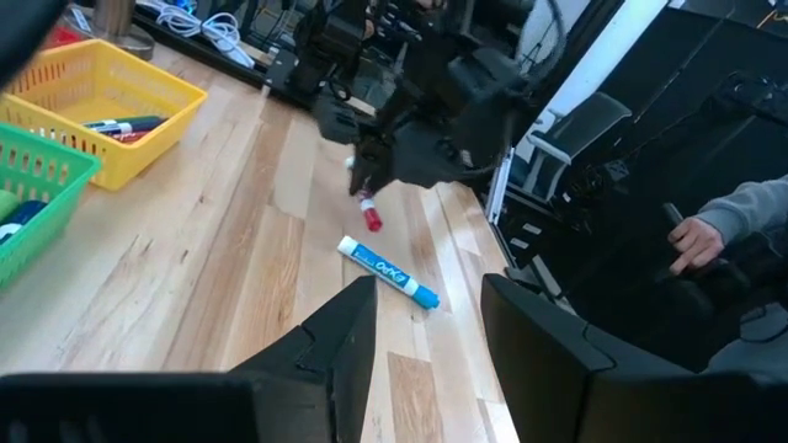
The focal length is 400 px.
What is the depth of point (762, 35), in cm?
195.8
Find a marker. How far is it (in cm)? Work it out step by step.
Position in the image: (351, 247)
Opposite edges: (341, 241), (437, 305)
Size in pixels = sqrt((437 - 341)**2 + (305 - 241)**2) = 115 px
True size ~ 12.1 cm
Depth = focal length * true size / size in pixels = 400 * 12.1 / 115 = 42.1 cm
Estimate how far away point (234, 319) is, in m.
0.299
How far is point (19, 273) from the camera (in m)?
0.246
